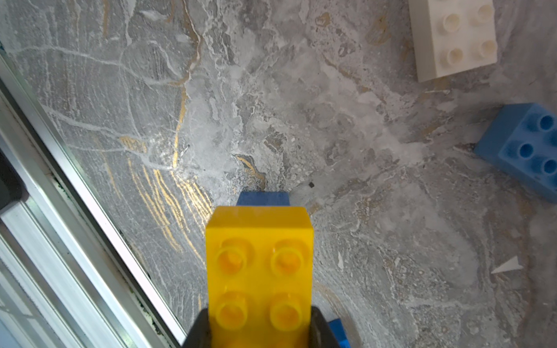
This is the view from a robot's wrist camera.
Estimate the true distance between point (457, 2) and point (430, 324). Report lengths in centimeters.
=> ~19.3 centimeters
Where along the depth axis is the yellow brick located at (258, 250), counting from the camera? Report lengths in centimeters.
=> ~7.6 centimeters
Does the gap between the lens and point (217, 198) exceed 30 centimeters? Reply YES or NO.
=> NO
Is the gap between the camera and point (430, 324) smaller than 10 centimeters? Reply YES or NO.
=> NO
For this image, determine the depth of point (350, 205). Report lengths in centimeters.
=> ~18.2 centimeters
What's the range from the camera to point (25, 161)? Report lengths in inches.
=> ~6.6 inches
